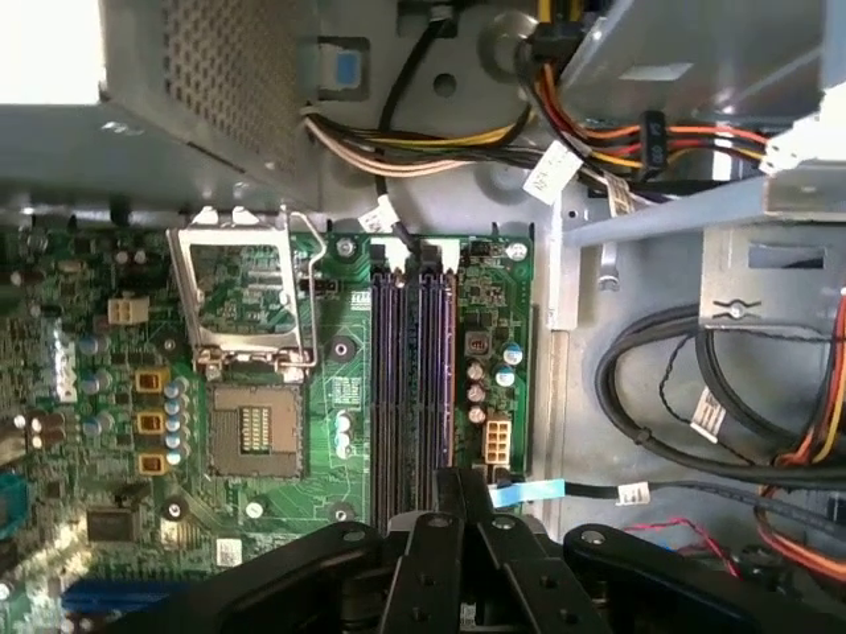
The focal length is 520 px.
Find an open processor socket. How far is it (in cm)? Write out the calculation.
Pixel: (253, 437)
Opposite edges: (210, 430), (302, 430)
Size in pixels = 302 − 210 = 92 px
Physical size ≈ 4.0 cm
Distance = focal length × physical size / size in pixels = 520 × 4.0 / 92 = 22.6 cm
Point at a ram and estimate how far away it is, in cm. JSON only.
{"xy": [448, 371], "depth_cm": 20.9}
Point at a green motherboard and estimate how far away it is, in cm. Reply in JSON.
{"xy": [345, 398], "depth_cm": 22.7}
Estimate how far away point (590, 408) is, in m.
0.24
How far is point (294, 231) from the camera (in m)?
0.22
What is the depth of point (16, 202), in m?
0.21
